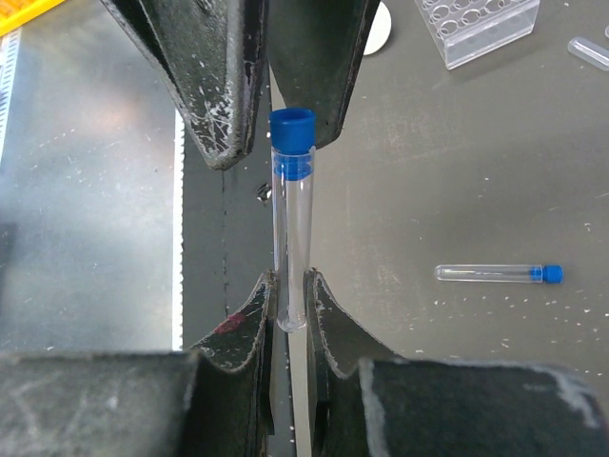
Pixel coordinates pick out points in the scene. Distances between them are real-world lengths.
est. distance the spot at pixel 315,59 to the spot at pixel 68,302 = 462 mm
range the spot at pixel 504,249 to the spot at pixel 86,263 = 457 mm
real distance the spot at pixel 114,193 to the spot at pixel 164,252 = 120 mm
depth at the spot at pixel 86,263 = 454 mm
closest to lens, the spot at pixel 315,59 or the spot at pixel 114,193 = the spot at pixel 315,59
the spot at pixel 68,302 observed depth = 449 mm
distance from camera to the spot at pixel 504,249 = 293 mm
